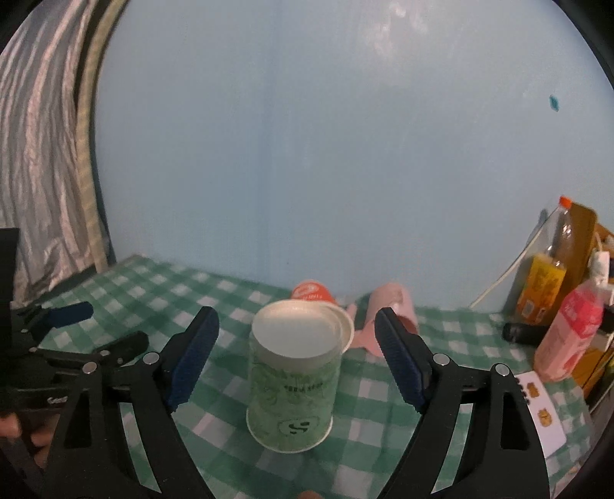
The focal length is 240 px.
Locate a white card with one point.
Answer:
(541,414)

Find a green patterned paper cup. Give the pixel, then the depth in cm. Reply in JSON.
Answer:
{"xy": [291, 388], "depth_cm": 12.4}

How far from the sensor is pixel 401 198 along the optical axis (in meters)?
0.344

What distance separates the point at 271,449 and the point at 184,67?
61.5cm

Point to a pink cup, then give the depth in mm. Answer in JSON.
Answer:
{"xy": [385, 295], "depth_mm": 305}

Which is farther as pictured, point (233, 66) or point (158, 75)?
point (158, 75)

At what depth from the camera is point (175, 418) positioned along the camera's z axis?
0.169 metres

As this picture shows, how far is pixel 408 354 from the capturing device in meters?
0.077

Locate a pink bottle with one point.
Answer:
(569, 334)

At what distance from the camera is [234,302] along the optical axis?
378 millimetres

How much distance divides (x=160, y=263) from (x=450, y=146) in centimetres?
61.4

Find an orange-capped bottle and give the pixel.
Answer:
[553,264]

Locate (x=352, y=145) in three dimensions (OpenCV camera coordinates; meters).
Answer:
(0.084, -0.161, 0.334)

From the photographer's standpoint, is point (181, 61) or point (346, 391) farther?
point (181, 61)

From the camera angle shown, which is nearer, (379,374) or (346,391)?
(346,391)

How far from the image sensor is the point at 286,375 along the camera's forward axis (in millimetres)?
121

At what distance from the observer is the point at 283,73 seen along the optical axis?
1.025 feet

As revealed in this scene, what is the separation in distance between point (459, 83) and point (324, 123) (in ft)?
0.809

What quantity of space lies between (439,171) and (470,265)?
0.596 feet

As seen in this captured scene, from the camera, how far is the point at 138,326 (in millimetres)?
282

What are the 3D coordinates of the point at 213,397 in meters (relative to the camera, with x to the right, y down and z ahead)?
(-0.089, 0.157, 0.207)

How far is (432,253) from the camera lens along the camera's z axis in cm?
36.0
